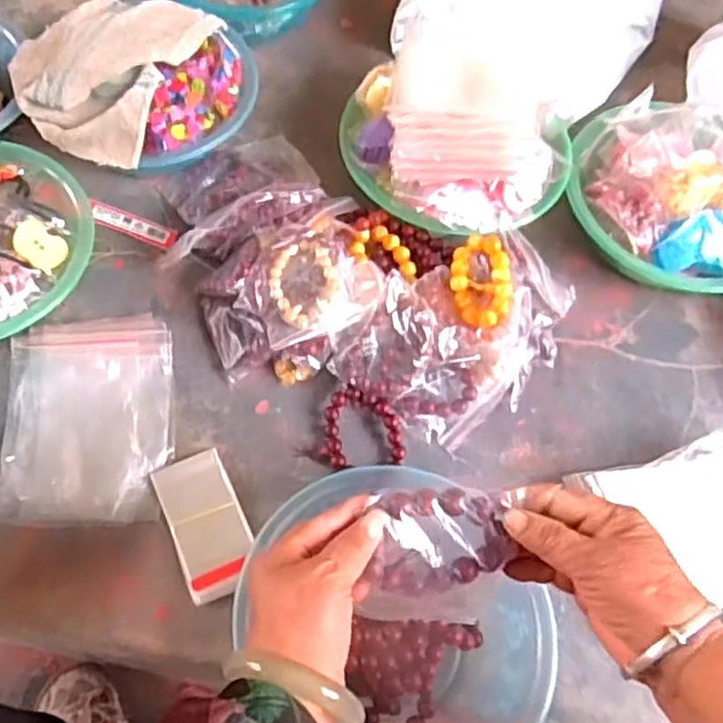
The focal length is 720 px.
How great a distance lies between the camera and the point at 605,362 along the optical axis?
0.762 metres

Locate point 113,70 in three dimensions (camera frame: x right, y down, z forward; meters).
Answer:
(-0.246, -0.289, 0.691)

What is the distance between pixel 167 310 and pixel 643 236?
18.91 inches

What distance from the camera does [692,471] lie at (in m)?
0.681

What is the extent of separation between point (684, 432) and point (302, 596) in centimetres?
50.3

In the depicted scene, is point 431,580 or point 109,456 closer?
point 431,580

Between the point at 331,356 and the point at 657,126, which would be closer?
the point at 331,356

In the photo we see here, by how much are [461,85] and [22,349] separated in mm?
498

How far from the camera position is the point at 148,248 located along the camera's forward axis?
745mm

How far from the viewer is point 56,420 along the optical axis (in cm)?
64.4

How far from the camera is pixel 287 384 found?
0.694 meters

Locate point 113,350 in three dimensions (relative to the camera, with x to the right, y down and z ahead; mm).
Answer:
(-237, -10, 671)

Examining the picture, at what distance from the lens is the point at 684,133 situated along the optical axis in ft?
2.623

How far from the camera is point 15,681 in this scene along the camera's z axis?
714 mm

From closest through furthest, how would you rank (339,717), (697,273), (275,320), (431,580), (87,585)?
(339,717), (431,580), (87,585), (275,320), (697,273)

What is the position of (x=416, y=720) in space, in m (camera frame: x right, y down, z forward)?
(0.041, 0.278, 0.574)

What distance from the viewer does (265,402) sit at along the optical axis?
0.689m

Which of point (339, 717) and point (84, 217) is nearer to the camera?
point (339, 717)

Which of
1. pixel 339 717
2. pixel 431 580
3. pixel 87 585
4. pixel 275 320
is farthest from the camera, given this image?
pixel 275 320

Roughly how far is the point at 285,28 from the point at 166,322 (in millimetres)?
440

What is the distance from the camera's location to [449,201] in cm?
71.8

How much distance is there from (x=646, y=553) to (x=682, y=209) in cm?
44.0

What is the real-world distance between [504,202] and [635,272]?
0.151 metres
